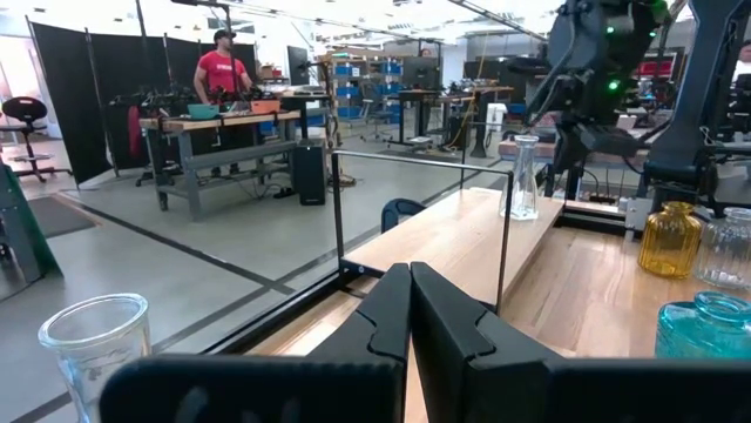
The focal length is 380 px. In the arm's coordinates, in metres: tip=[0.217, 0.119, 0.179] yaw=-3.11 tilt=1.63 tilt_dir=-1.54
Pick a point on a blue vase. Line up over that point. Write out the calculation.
Blue vase: at (705, 324)
Where the gripper would land: below the picture
Offset right in the picture: about 0.235 m
Offset up in the picture: about 0.150 m
Picture right, in the arm's axes = (cos(yaw), sin(yaw)) = (cos(-3.11), sin(-3.11)) = (-1.000, -0.032)
Picture up, in the arm's axes = (-sin(yaw), cos(yaw)) = (0.032, -1.000)
Move = offset right * picture right + offset up * picture up = 0.235 * (-1.000, -0.032) + 0.150 * (0.032, -1.000) = (-0.230, -0.158) m
Target = tip + move = (0.217, 0.119) + (-0.230, -0.158) = (-0.013, -0.039) m
Length of the move = sqrt((-0.230)^2 + (-0.158)^2) = 0.279 m
Lined up before moving (within 0.02 m)? 0.279 >= 0.02, so no
